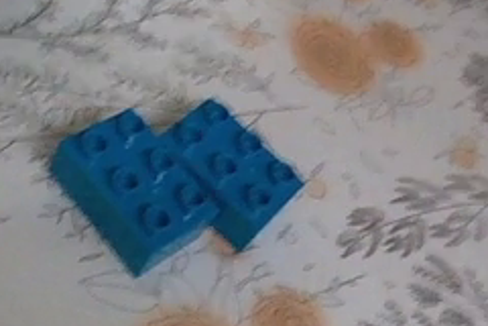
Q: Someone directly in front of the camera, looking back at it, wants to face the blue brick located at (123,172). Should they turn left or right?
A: Right.
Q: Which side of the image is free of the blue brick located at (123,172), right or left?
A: Right.
